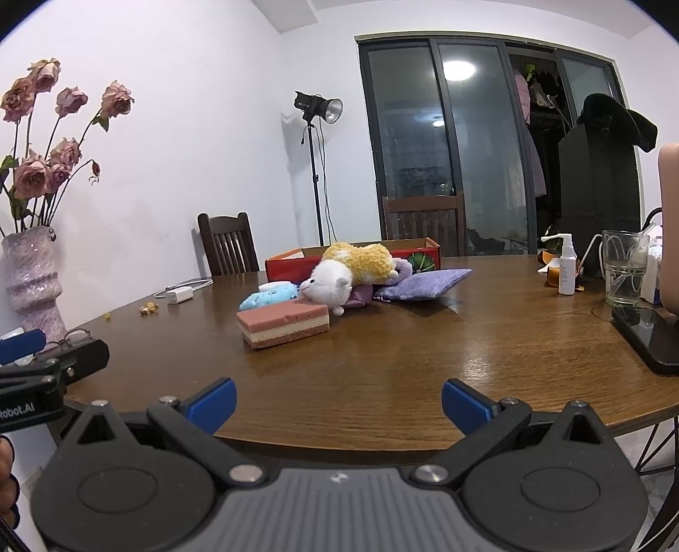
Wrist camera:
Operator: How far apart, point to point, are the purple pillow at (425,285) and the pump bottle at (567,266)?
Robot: That's roughly 0.244m.
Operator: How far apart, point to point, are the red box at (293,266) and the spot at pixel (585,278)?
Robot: That's roughly 0.589m.
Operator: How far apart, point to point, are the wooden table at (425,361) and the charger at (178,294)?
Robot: That's roughly 0.607m.
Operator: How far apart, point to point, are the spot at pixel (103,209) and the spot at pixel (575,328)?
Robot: That's roughly 1.054m.
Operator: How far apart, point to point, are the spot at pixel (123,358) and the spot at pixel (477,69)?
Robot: That's roughly 2.738m.
